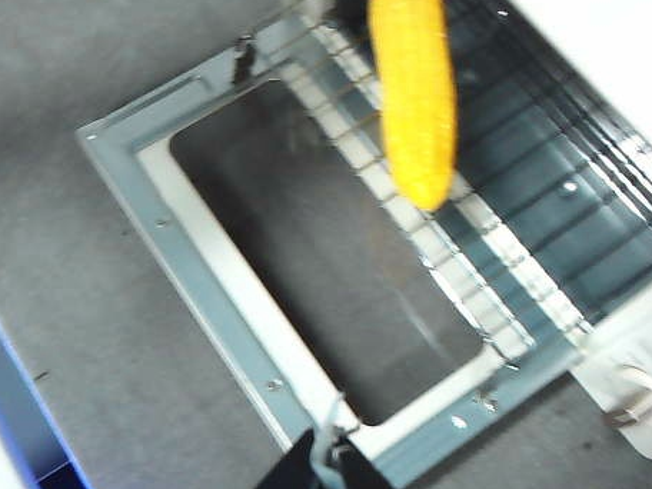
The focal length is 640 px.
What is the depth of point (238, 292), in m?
0.370
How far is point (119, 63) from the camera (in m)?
0.463
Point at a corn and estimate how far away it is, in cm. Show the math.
Pixel: (405, 7)
Edges: (383, 97), (453, 89)
Span in the image = √((453 − 383)² + (97 − 89)²) = 70 px
Physical span ≈ 3.5 cm
Depth = focal length × physical span / span in the image = 640 × 3.5 / 70 = 32.0 cm
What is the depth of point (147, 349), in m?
0.402
